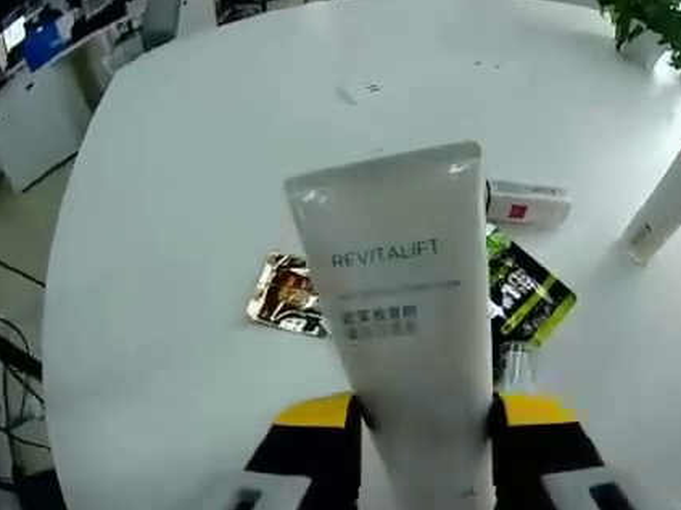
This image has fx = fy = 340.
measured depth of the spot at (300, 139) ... 37.4 centimeters
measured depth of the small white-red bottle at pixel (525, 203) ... 25.9 centimeters
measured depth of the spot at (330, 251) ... 8.4 centimeters
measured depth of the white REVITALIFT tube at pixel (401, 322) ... 8.5 centimeters
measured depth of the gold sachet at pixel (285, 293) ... 26.2 centimeters
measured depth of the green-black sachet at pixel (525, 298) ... 23.4 centimeters
